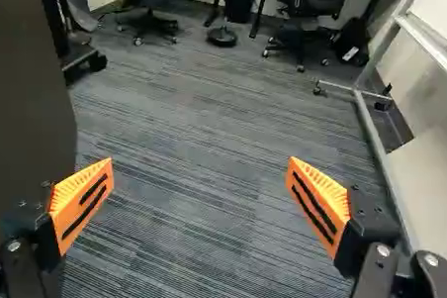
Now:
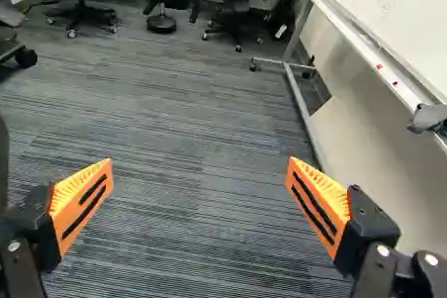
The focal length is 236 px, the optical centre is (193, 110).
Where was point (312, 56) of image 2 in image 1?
[388, 85]
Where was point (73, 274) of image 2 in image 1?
[126, 289]
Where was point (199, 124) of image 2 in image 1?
[256, 147]
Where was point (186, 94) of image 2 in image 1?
[244, 113]
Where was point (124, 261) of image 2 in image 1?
[175, 286]
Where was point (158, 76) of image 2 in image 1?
[216, 91]
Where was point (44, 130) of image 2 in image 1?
[108, 133]
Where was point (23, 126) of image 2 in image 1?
[90, 126]
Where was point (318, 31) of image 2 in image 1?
[400, 58]
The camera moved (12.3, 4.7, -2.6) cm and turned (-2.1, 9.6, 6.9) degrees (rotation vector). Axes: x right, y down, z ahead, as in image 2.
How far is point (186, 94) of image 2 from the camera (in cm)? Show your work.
Match in image 1: (244, 113)
Lens distortion: small
Corrected for the turn = (244, 113) rotated by (2.1, -9.6, -6.9) degrees = (203, 101)
Parallax in x = 203 - 186 = 17 px
Pixels from centre = 203 - 193 = 10 px
Depth = (focal length · move right - pixels from centre · move ahead) / parallax = (236 · 12.3 - 10 · (-2.6)) / 17 = (2902.8 - (-26)) / 17 = 2928.8 / 17 = 172.3 cm
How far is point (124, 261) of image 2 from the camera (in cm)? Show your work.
Match in image 1: (175, 286)
Lens distortion: small
Corrected for the turn = (175, 286) rotated by (2.1, -9.6, -6.9) degrees = (156, 279)
Parallax in x = 156 - 124 = 32 px
Pixels from centre = 156 - 193 = -37 px
Depth = (focal length · move right - pixels from centre · move ahead) / parallax = (236 · 12.3 - (-37) · (-2.6)) / 32 = (2902.8 - 96.2) / 32 = 2806.6 / 32 = 87.7 cm
